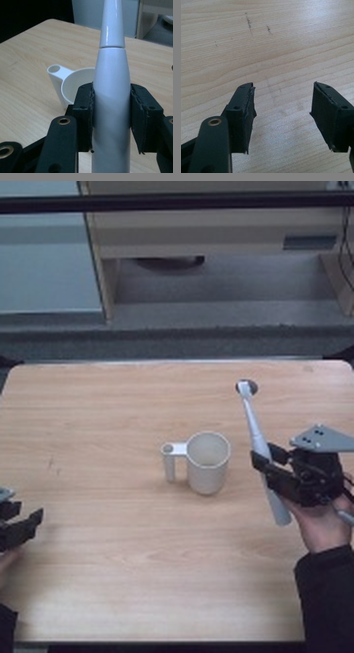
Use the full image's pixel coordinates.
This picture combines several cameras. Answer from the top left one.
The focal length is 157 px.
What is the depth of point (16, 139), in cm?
27.4
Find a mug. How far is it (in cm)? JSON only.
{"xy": [71, 87], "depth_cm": 23.5}
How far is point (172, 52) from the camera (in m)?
0.429
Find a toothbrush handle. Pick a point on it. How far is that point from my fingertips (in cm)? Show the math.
Where the fingertips would meet: at (110, 95), depth ≈ 11.2 cm
Toothbrush handle: at (111, 105), depth ≈ 8.9 cm
Forward = object depth - fingertip depth = 8.9 - 11.2 = -2.3 cm
Right of the fingertips ≈ -0.1 cm
Down from the fingertips ≈ 0.4 cm
Distance = sqrt(forward^2 + right^2 + down^2) = sqrt((-2.3)^2 + (-0.1)^2 + 0.4^2) = 2.3 cm
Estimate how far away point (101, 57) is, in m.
0.093
